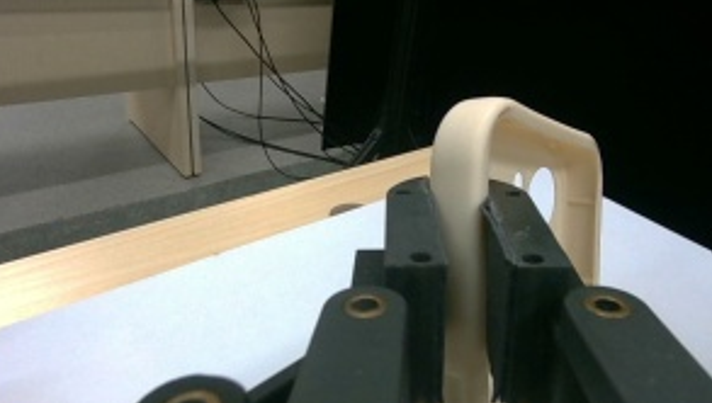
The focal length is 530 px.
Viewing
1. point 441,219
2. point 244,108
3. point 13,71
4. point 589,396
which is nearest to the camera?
point 589,396

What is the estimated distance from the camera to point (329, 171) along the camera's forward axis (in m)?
1.914

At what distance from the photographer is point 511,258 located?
0.250 ft

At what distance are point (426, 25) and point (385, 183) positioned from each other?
92.6 cm

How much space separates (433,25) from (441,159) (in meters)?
1.388

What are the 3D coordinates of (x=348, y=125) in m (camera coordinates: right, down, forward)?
(-0.018, -0.235, 1.626)

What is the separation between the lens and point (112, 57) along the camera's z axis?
150.8cm

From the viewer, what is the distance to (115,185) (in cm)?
174.2

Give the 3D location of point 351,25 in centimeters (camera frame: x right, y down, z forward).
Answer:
(-1.0, -48.3, 144.0)

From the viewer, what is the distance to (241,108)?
2309 millimetres

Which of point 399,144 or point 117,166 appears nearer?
point 399,144

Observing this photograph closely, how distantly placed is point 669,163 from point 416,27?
0.717 metres

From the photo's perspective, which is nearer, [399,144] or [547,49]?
[547,49]

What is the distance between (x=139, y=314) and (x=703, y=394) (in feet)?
1.212

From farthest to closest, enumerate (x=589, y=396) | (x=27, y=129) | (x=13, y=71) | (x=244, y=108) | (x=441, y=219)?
(x=244, y=108)
(x=27, y=129)
(x=13, y=71)
(x=441, y=219)
(x=589, y=396)

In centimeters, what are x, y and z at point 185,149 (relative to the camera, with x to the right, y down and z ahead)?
(-54.2, -17.0, 176.3)

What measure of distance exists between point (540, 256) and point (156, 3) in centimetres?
161.5

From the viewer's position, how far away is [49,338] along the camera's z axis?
347 millimetres

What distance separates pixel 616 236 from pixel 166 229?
16.67 inches

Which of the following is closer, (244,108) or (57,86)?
(57,86)

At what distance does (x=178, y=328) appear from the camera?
362mm

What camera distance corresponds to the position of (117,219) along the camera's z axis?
159.4 cm

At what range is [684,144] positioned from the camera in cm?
98.0
